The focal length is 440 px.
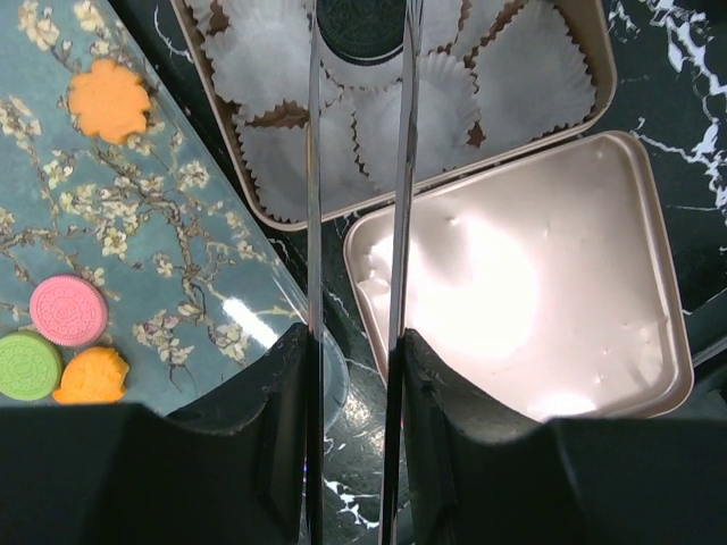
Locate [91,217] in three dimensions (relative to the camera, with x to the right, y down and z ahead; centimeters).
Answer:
(-16.5, -3.6, 26.4)

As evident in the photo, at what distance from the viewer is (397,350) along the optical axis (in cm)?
11.7

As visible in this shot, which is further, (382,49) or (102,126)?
(102,126)

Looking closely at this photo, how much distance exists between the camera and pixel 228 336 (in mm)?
279

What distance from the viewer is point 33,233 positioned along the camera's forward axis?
0.265 metres

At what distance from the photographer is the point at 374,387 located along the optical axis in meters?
0.292

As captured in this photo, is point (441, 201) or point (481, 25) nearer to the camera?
point (481, 25)

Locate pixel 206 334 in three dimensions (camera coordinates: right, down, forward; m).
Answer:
(-0.100, 0.036, 0.279)

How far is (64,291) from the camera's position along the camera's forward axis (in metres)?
0.265

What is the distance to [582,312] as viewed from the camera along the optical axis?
282 mm

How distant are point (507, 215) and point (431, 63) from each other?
0.099 m

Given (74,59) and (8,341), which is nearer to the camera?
(74,59)

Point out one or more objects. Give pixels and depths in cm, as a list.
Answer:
- pink cookie (68,309): 26.7 cm
- tin (602,78): 21.2 cm
- orange flower cookie (108,100): 24.0 cm
- black cookie (361,28): 14.1 cm
- flowered tray (172,227): 26.6 cm
- green cookie (28,362): 27.2 cm

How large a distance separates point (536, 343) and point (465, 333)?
47mm

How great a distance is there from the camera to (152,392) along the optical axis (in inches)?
11.22

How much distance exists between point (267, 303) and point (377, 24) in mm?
179

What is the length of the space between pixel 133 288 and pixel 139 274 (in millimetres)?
10

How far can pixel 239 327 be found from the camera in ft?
0.914
